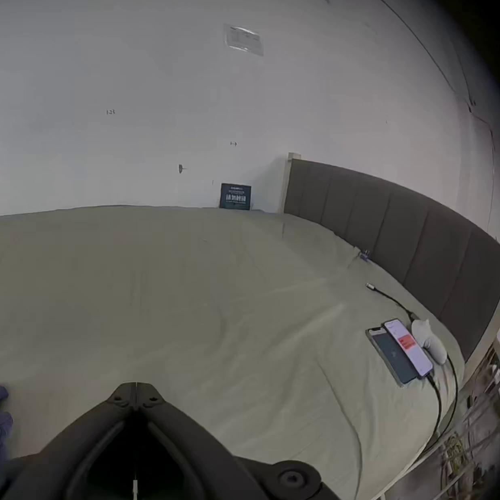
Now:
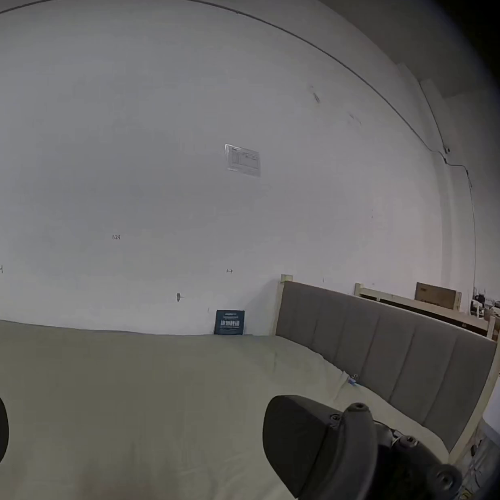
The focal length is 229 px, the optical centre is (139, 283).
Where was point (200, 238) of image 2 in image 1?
[200, 110]
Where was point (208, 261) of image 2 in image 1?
[210, 133]
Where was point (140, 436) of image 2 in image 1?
[140, 276]
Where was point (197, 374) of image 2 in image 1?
[201, 232]
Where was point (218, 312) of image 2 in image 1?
[223, 186]
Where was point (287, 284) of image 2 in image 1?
[294, 162]
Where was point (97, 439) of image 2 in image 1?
[94, 281]
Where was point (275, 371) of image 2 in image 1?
[283, 236]
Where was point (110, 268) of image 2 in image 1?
[106, 143]
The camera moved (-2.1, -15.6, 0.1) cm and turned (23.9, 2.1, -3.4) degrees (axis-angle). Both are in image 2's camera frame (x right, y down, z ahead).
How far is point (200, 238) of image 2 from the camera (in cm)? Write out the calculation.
Same point in image 1: (200, 110)
Lens distortion: too large to triangulate
Estimated depth ≈ 112.8 cm
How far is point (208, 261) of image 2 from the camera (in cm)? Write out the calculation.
Same point in image 1: (210, 133)
Lens distortion: too large to triangulate
Estimated depth ≈ 114.5 cm
